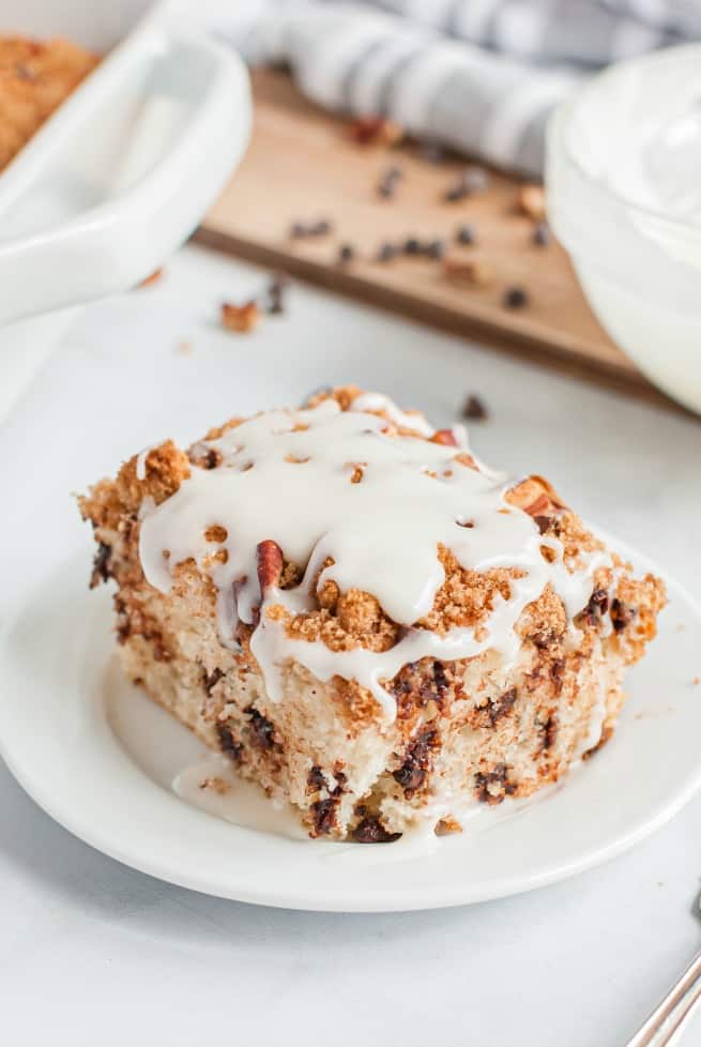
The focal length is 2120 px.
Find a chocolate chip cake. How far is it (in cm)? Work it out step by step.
Position in the image: (367, 615)
Endpoints: (80, 507), (620, 700)
Size in the image = √((620 − 80)² + (700 − 507)²) = 573 px
Physical size ≈ 8.9 cm
Distance from the camera = focal length × physical size / size in the image = 2120 × 8.9 / 573 = 32.9 cm
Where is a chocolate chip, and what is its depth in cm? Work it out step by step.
Position in the image: (416, 762)
Endpoints: (405, 795), (430, 729)
Size in the image = √((430 − 405)² + (795 − 729)²) = 71 px
Physical size ≈ 1.1 cm
Distance from the camera = focal length × physical size / size in the image = 2120 × 1.1 / 71 = 32.8 cm
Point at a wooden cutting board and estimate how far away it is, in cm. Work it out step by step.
Position in the image: (406, 285)
Endpoints: (248, 153), (663, 397)
Size in the image = √((663 − 248)² + (397 − 153)²) = 481 px
Physical size ≈ 11.8 cm
Distance from the camera = focal length × physical size / size in the image = 2120 × 11.8 / 481 = 52.0 cm
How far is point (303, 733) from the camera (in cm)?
32.1
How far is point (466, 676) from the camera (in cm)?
31.9
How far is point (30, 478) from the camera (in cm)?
43.4
